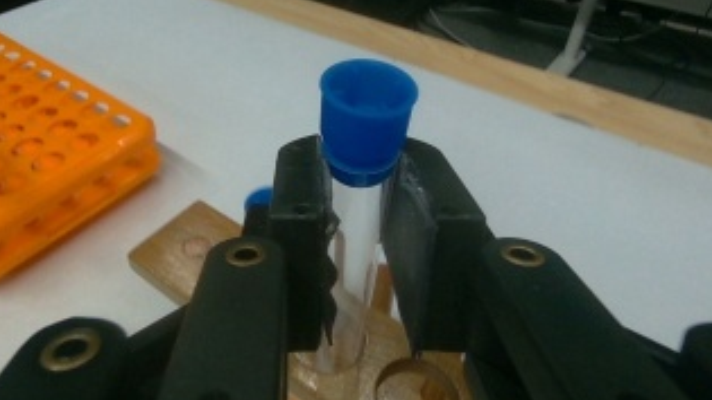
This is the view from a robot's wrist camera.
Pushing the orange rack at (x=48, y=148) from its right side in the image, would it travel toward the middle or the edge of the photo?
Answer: the edge
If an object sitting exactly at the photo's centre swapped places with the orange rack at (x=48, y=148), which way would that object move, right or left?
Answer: left
